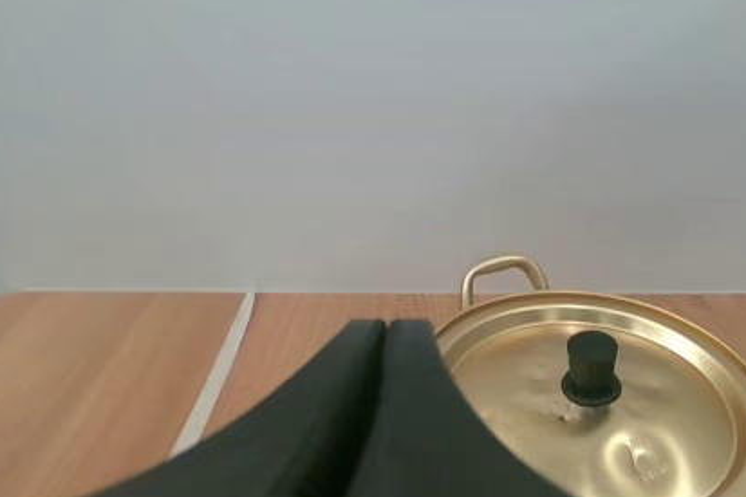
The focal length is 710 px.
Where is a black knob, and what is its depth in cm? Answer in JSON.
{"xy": [589, 384], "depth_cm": 31.3}
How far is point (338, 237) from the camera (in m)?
0.519
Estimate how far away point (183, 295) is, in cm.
53.1
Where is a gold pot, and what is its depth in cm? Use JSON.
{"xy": [645, 420], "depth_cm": 30.8}
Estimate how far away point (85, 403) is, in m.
0.420
